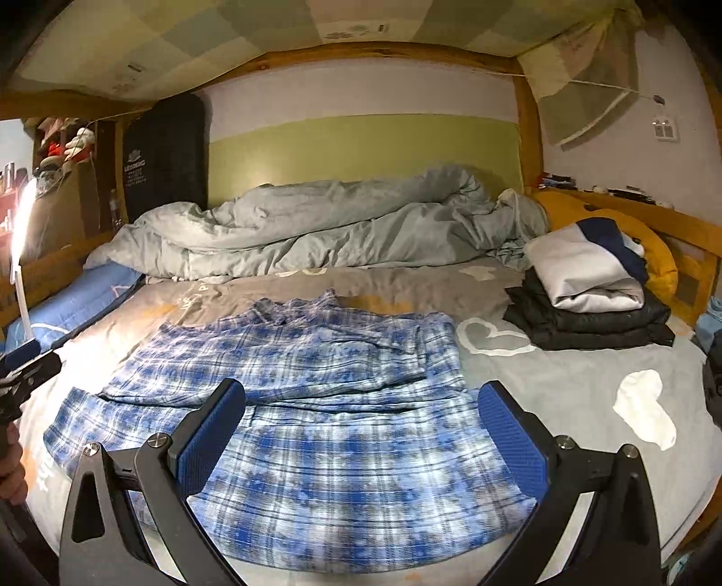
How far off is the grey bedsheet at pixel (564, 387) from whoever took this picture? ~26.1 cm
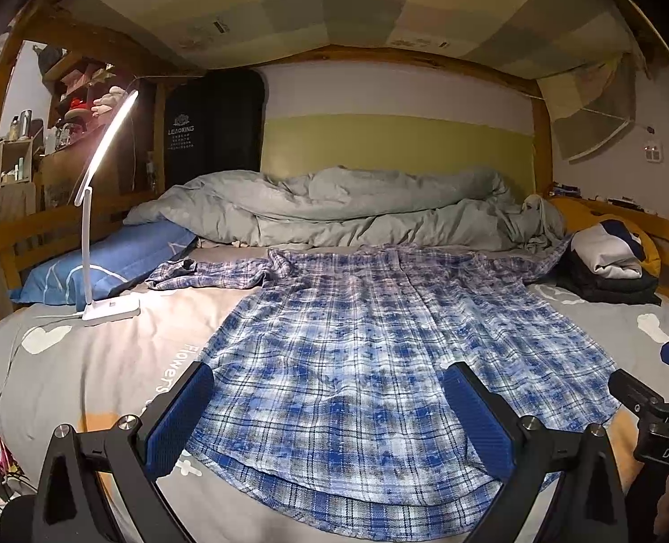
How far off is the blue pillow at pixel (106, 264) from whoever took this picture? ~47.7 cm
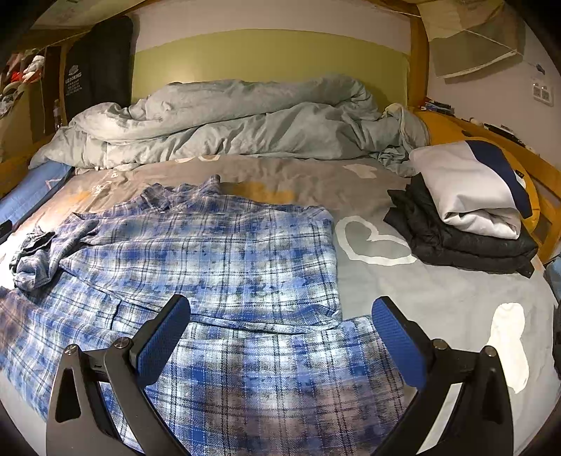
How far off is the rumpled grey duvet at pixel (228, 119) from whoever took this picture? ~59.7 cm
